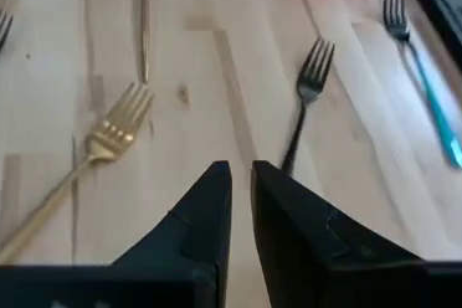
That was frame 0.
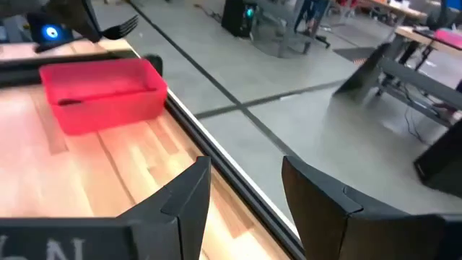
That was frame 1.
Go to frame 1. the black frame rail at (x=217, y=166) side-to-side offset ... left by 3.3 centimeters
